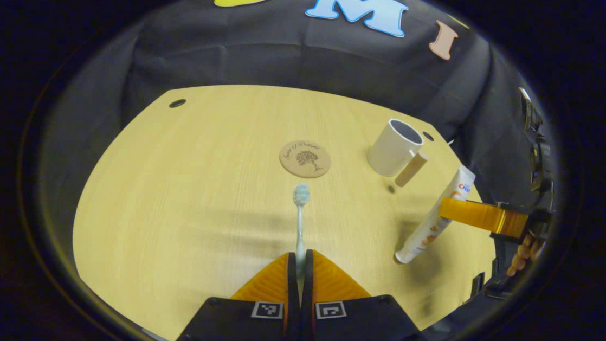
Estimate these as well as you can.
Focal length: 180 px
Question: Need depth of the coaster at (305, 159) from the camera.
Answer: 34.4 centimeters

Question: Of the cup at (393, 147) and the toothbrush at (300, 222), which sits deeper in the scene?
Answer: the cup

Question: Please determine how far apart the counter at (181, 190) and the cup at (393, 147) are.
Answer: 40.6 centimeters

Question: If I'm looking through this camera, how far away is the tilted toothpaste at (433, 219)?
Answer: 17.2 centimeters

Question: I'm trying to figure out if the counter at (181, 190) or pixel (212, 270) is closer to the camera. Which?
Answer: pixel (212, 270)

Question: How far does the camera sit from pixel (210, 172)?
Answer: 28.8 centimeters

